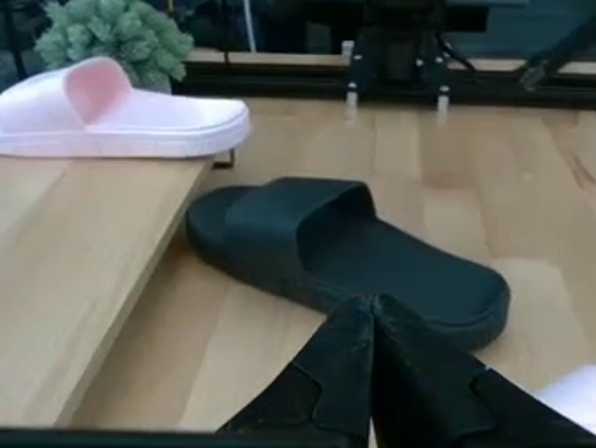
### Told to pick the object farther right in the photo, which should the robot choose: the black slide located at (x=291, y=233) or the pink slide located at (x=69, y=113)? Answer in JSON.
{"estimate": "the black slide"}

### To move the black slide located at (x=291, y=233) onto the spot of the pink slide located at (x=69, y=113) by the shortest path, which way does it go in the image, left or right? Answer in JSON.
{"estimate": "left"}

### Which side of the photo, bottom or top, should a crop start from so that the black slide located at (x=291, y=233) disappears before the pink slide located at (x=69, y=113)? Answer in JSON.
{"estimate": "bottom"}

